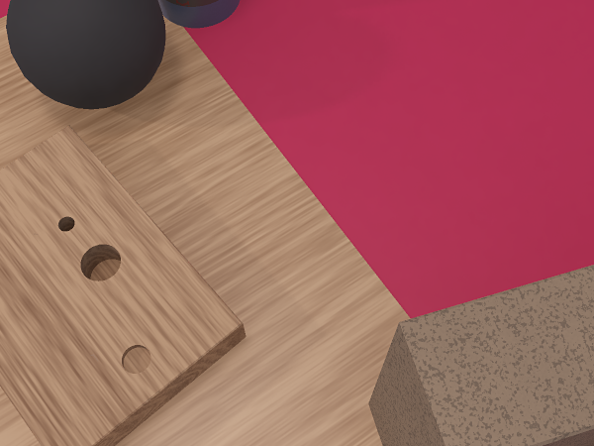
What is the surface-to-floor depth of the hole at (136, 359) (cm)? 0.3
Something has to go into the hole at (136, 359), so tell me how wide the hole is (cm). 1.1
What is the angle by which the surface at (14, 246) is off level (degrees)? 0
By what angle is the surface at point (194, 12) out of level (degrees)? 90
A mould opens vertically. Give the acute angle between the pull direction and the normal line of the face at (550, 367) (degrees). 0
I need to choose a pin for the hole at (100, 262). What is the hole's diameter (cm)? 1.6
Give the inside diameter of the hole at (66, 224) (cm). 0.7
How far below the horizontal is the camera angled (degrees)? 64
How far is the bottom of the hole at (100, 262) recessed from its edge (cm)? 1.5
